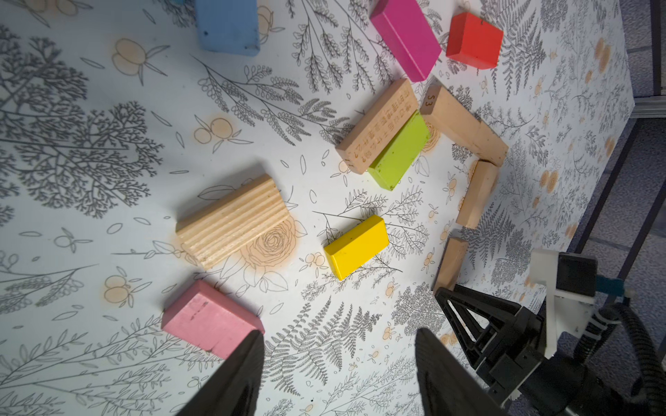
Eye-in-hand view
Question: how much distance between gripper fingers and the tan bar
A. 2.8 cm
B. 11.1 cm
C. 22.2 cm
D. 5.6 cm
Answer: C

Question: aligned with the yellow block at (356, 247) within 1.7 cm?
A. Yes
B. No
Answer: B

Question: Report the depth value at the yellow block at (356, 247).
A. 11.5 cm
B. 19.9 cm
Answer: B

Question: Does the pink block at (208, 321) lie closer than 4 cm to the tips of the claw?
A. No
B. Yes
Answer: A

